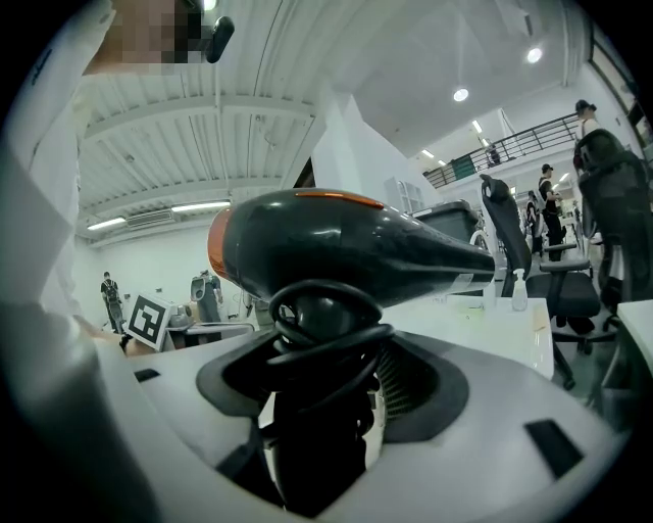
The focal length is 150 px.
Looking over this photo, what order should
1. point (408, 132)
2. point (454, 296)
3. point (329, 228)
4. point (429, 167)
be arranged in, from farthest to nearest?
point (429, 167), point (408, 132), point (454, 296), point (329, 228)

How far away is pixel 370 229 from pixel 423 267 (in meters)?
0.041

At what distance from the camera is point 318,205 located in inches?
3.24

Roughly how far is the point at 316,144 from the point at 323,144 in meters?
0.171

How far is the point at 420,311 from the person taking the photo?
0.721 m

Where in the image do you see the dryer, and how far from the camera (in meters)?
[348,250], 0.079 meters

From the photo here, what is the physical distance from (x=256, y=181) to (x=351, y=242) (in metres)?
3.460

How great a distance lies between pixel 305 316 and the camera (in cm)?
8.7

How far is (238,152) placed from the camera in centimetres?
198.0

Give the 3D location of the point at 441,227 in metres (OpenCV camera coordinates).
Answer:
(0.733, -0.194, 0.864)

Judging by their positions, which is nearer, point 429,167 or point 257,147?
point 257,147

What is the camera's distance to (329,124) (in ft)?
3.733

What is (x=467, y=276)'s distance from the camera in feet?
0.298

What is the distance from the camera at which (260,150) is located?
208.7 centimetres

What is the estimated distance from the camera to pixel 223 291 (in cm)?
340.8

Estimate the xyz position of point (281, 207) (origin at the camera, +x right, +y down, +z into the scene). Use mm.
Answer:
(-27, -28, 83)

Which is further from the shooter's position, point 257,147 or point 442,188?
point 442,188

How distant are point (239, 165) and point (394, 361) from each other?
3226 mm

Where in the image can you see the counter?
(480, 318)
